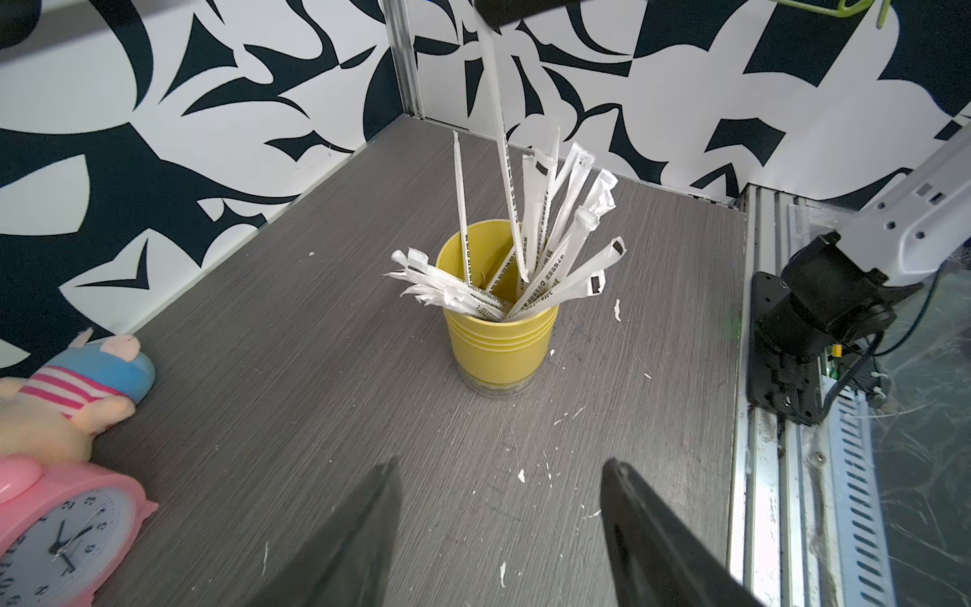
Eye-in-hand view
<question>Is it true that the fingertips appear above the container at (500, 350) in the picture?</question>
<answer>Nope.</answer>
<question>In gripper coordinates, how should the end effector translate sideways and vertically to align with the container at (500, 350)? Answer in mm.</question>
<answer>It's 6 millimetres to the right and 90 millimetres down in the gripper's frame.</answer>
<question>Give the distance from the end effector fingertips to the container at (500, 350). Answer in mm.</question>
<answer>203 millimetres in a straight line.</answer>
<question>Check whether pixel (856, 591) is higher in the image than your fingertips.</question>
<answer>Nope.</answer>
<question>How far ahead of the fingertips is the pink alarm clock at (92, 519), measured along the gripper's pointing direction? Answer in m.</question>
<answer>Approximately 0.109 metres.</answer>
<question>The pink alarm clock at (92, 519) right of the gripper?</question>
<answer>nope</answer>
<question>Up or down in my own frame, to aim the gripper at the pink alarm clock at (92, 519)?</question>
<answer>It's down.</answer>
